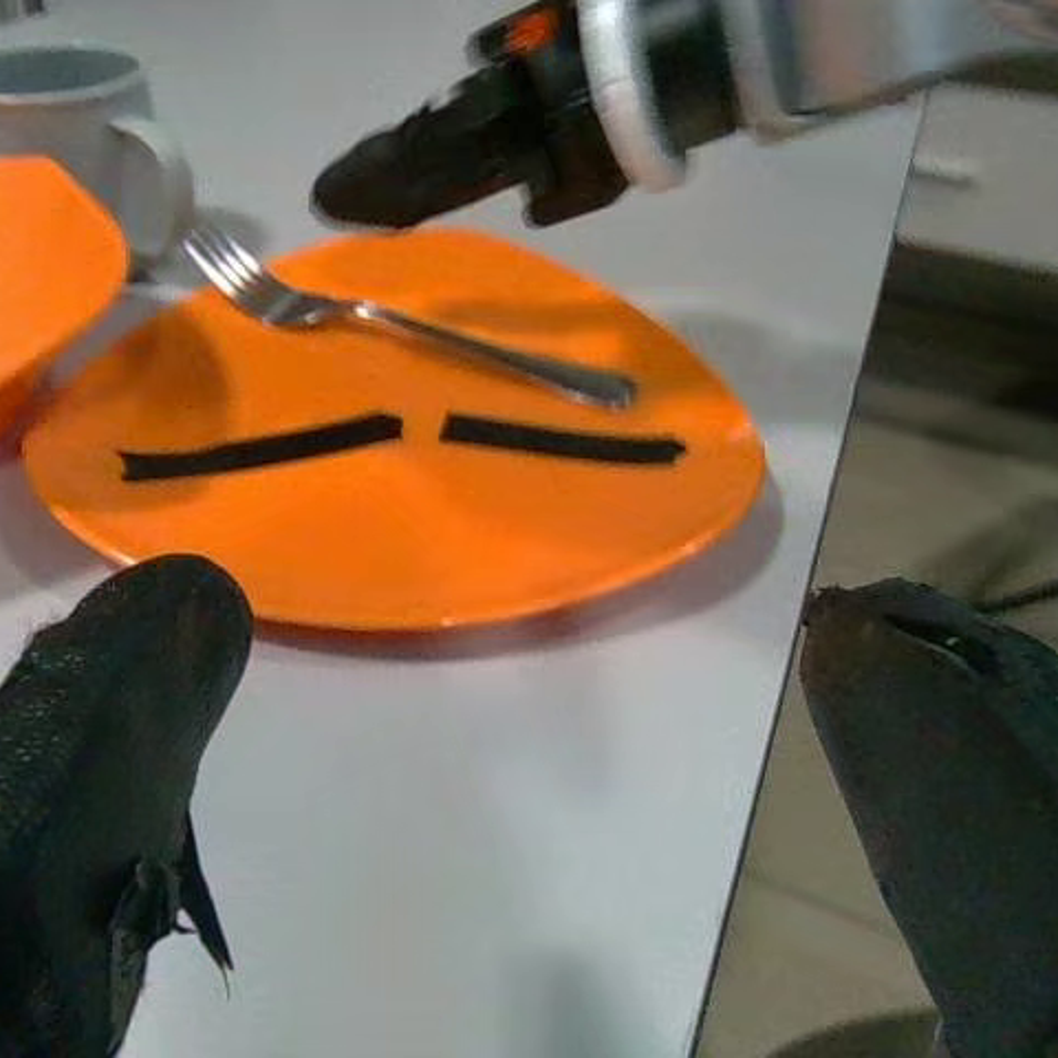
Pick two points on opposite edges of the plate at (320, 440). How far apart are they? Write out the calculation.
Real size ≈ 22.0 cm
Edges: (26, 471), (734, 398)
Size in the image = √((734 - 26)² + (471 - 398)²) = 712 px
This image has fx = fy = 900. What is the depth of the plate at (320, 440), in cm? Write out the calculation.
Distance = focal length × real size / size in the image = 900 × 22.0 / 712 = 27.8 cm
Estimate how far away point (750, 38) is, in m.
0.226
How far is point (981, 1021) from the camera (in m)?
0.070
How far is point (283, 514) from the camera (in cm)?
26.3
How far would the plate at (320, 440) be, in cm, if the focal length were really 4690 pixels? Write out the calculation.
Distance = focal length × real size / size in the image = 4690 × 22.0 / 712 = 144.9 cm
